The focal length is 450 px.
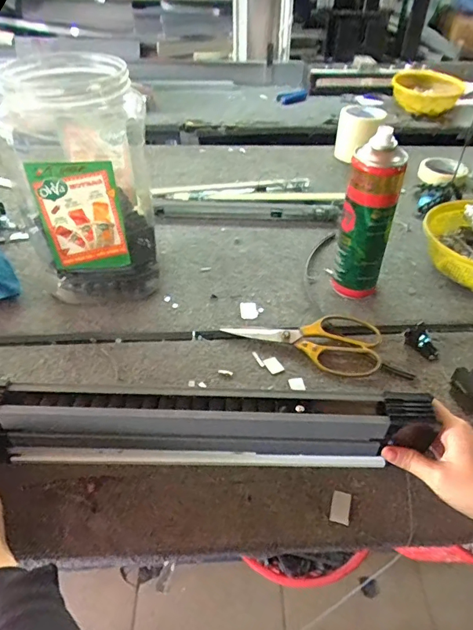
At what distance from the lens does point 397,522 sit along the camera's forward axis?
0.411m

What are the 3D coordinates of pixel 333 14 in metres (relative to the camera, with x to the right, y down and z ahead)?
(0.360, -1.122, 1.675)

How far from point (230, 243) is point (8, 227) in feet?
1.201

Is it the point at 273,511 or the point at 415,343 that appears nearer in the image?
the point at 273,511

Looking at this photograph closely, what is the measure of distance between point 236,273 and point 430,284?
11.22 inches

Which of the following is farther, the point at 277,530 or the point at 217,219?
the point at 217,219

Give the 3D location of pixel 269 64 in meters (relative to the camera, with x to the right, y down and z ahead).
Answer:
(0.130, -0.971, 1.748)

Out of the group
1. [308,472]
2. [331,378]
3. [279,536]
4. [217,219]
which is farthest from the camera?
[217,219]

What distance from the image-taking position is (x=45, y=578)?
0.340m

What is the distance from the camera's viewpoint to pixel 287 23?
168.8 cm

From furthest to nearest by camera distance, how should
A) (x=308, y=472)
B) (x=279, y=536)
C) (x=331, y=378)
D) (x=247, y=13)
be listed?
(x=247, y=13), (x=331, y=378), (x=308, y=472), (x=279, y=536)

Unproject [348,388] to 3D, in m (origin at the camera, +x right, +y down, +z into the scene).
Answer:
(0.130, 0.085, 0.520)

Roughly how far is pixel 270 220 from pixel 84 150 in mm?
315

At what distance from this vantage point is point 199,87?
1.781m

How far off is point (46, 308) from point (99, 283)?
8.4cm

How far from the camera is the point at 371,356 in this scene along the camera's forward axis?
54.4cm

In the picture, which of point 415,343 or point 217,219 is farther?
point 217,219

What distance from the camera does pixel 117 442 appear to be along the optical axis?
431 millimetres

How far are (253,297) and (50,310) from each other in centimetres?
27.7

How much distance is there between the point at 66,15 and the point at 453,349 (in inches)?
70.85

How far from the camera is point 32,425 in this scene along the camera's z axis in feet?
1.340

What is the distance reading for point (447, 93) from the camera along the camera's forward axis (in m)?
1.452

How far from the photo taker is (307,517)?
0.412 metres
